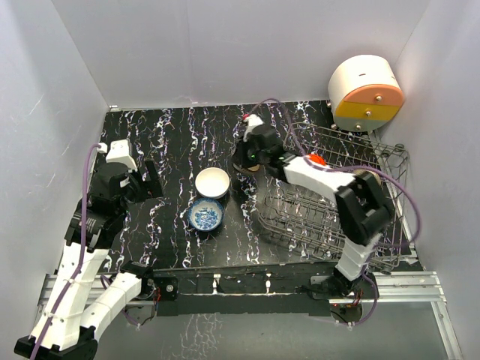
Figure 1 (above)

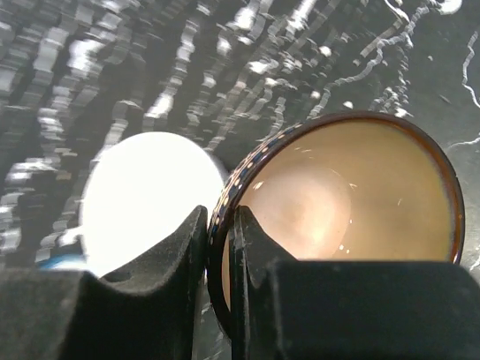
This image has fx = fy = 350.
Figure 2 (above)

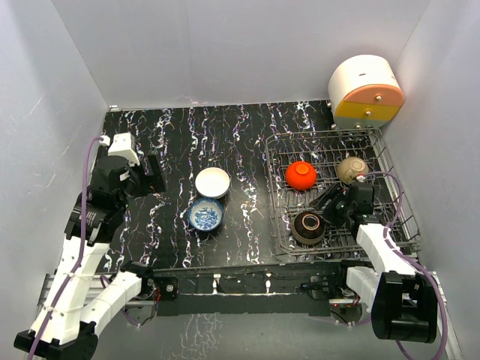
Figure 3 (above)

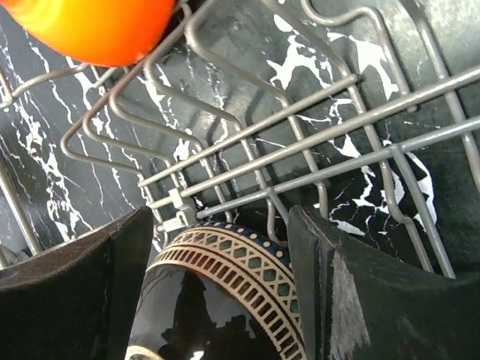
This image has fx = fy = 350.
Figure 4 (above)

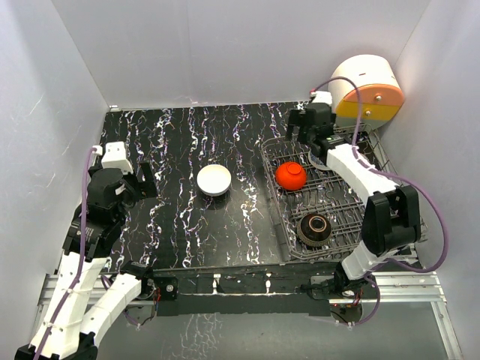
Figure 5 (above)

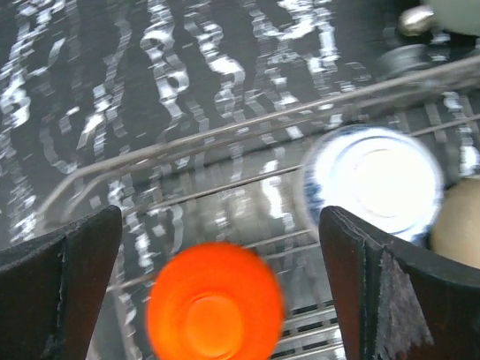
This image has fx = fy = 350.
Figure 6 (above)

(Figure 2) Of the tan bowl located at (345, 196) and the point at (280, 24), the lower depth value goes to the tan bowl located at (345, 196).
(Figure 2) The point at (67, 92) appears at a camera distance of 36.6 centimetres.
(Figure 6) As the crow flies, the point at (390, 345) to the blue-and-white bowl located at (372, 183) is 17.6 centimetres.
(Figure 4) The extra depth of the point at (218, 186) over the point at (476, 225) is 6.6 centimetres.
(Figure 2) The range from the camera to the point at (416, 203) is 15.5 centimetres.
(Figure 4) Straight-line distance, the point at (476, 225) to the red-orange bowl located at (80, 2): 17.4 centimetres.
